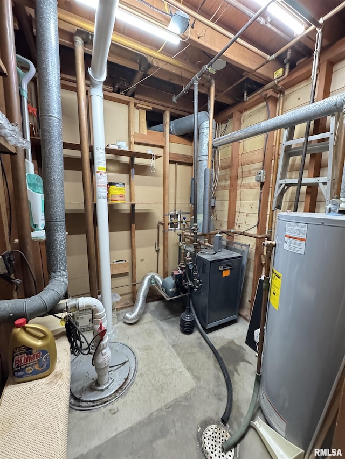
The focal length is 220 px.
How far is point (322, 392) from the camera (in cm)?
111.8
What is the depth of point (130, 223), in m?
2.628
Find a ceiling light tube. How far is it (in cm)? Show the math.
Location: (147, 26)
Opposite edges: (117, 12), (179, 41)
Apparent span = sqrt((179 - 117)^2 + (41 - 12)^2) = 68 px
True span ≈ 48.3 cm
Depth = focal length * true span / apparent span = 220 * 48.3 / 68 = 156.3 cm
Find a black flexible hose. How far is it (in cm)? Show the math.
Location: (222, 368)
Opposite edges: (191, 301), (226, 424)
Apparent span = sqrt((226 - 191)^2 + (424 - 301)^2) = 128 px
True span ≈ 97.2 cm
Depth = focal length * true span / apparent span = 220 * 97.2 / 128 = 167.1 cm
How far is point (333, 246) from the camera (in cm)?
104.6
